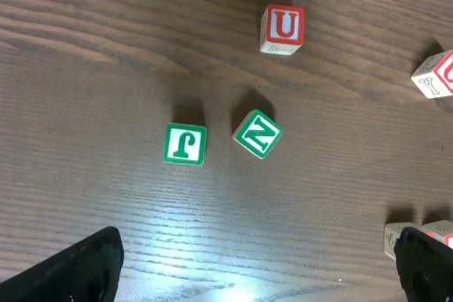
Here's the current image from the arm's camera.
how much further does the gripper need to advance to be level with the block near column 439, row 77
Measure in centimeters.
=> 18.3
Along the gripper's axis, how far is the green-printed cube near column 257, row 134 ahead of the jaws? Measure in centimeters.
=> 13.8
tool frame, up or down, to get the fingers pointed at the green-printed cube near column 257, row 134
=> down
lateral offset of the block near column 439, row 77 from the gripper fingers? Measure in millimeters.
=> 162 to the right
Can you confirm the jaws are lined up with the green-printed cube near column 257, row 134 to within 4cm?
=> yes
